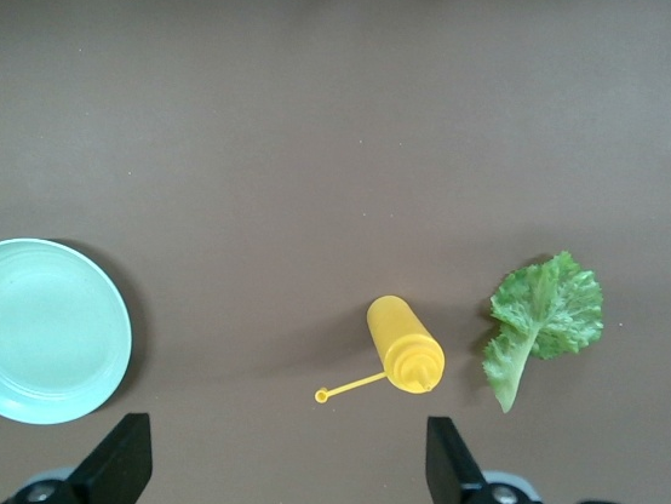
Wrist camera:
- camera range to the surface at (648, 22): 477 millimeters
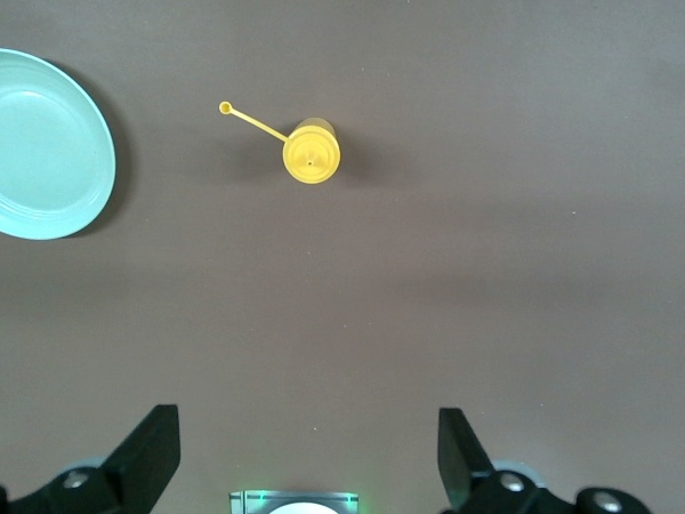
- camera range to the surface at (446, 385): 614 millimeters
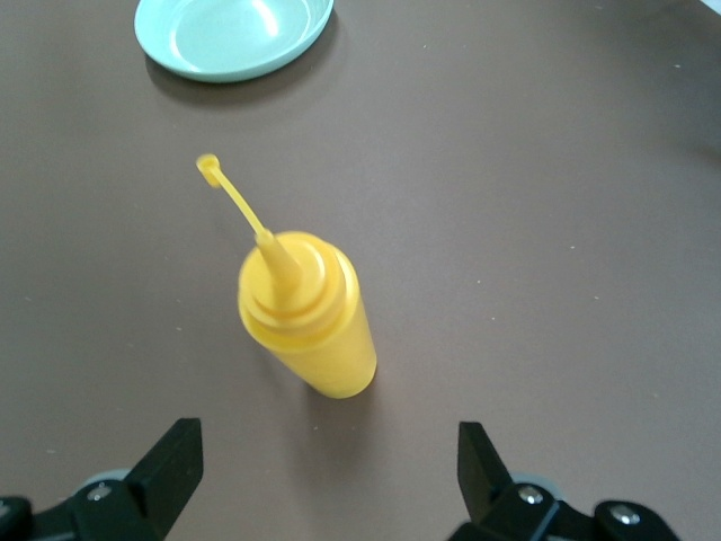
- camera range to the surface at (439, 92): 387 millimeters
